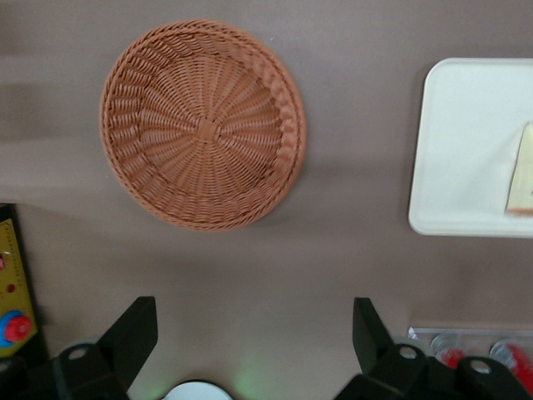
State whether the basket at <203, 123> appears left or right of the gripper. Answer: left
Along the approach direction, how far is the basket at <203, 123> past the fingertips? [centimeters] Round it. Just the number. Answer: 37
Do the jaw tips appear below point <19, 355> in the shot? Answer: no
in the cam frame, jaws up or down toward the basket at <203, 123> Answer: up
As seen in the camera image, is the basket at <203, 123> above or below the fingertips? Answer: above
